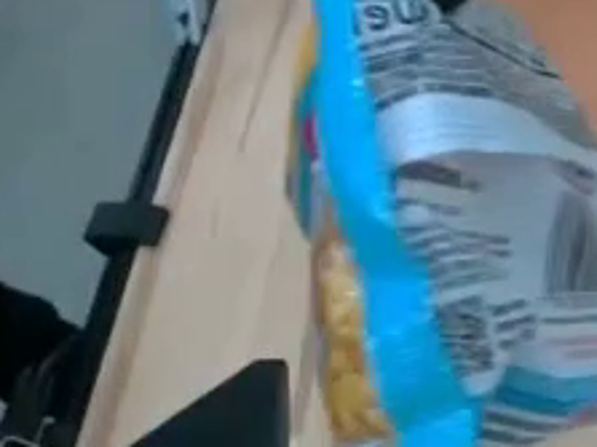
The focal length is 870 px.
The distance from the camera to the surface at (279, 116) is 56.0 centimeters.
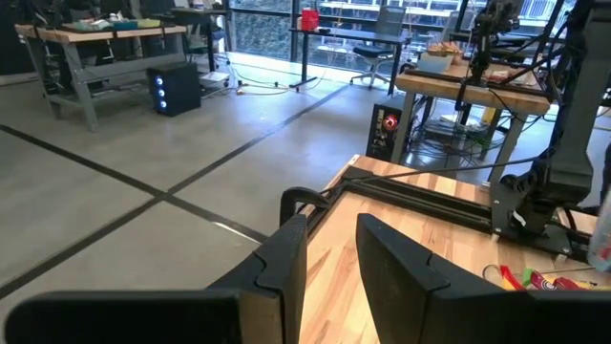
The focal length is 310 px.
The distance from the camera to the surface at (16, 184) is 213.7 centimeters.
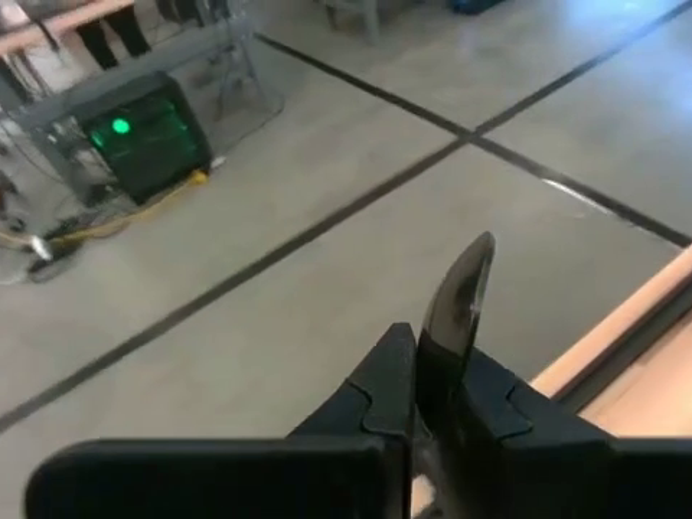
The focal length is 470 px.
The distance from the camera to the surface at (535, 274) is 156.1 centimeters.
